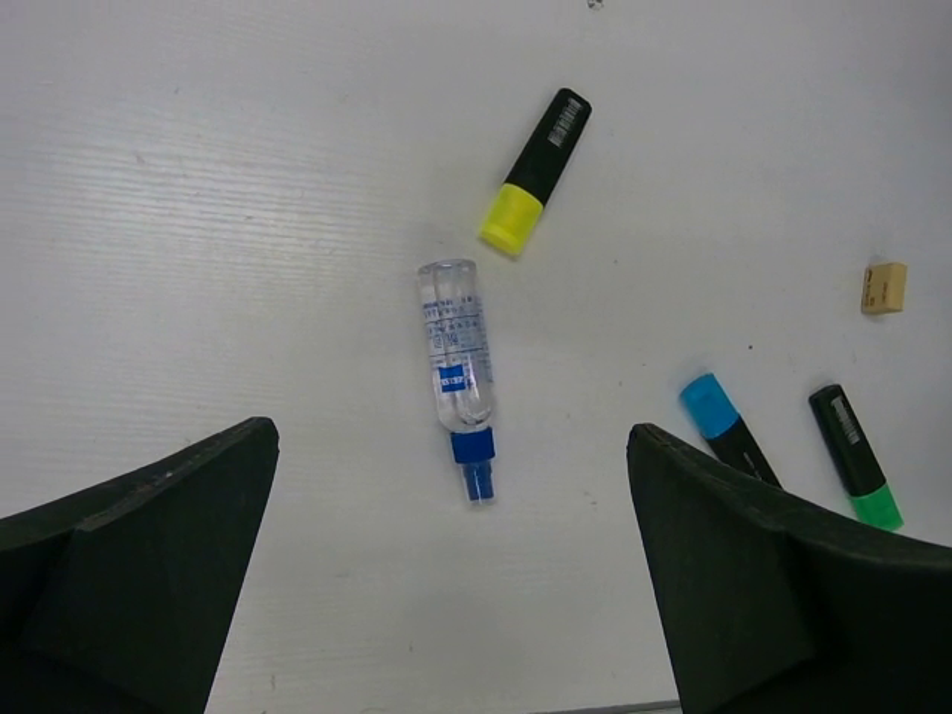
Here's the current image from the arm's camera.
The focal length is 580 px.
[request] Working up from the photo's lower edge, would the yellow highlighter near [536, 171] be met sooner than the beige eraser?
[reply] no
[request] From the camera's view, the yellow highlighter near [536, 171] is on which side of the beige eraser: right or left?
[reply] left
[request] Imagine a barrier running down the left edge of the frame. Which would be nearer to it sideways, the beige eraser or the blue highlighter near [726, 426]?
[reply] the blue highlighter
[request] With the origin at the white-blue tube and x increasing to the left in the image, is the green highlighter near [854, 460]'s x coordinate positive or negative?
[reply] negative
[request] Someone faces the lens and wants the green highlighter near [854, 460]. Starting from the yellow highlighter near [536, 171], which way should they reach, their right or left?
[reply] left
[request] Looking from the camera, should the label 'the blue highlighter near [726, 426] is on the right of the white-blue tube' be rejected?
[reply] no
